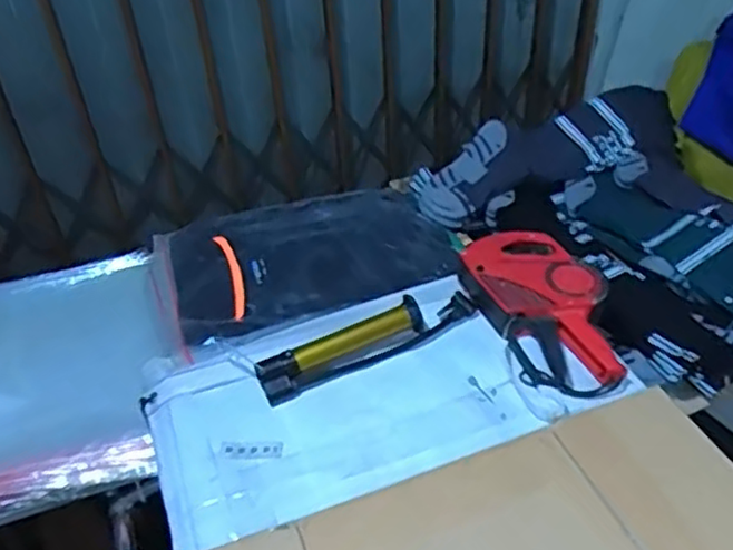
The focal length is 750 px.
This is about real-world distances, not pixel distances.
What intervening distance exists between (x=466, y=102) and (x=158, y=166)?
0.88 m

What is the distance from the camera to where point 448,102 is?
213.1cm

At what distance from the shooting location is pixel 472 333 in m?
0.83

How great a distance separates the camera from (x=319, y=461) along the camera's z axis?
0.71 metres

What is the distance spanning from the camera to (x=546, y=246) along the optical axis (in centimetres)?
86.6

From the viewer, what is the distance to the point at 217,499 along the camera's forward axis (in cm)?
68.1

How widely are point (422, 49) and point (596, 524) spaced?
1.60 m

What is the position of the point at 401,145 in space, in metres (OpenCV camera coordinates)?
(0.101, -0.373, 2.149)

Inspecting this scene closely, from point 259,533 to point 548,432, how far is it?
0.28 meters

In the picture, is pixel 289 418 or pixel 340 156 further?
pixel 340 156

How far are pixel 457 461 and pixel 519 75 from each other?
1661 mm

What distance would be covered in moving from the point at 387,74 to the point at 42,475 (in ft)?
4.87

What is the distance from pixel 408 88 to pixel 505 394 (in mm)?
1436

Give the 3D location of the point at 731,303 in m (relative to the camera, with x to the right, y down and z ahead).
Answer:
(0.455, 0.035, 0.932)

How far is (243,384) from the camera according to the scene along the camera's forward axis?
783 millimetres

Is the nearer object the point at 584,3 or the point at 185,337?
the point at 185,337

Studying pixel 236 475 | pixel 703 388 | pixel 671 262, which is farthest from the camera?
pixel 671 262

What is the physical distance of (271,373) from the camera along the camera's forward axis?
0.77 m

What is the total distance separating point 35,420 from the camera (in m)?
0.89

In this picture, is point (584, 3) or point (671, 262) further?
point (584, 3)

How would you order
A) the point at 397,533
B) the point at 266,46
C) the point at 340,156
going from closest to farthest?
the point at 397,533, the point at 266,46, the point at 340,156

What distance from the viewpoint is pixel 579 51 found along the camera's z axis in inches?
81.88

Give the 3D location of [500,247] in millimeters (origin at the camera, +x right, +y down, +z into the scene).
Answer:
(156, -32, 870)
